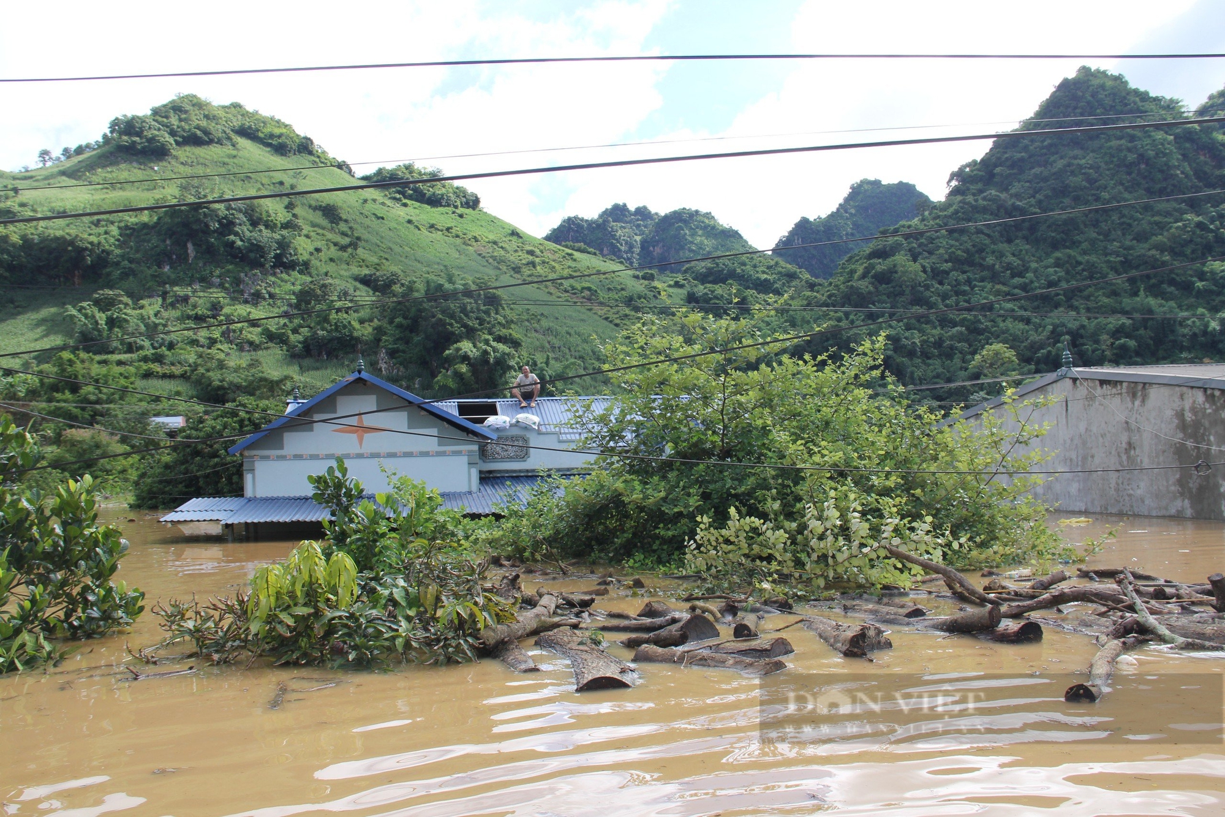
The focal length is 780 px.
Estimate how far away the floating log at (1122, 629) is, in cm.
624.6
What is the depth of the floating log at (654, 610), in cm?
773.4
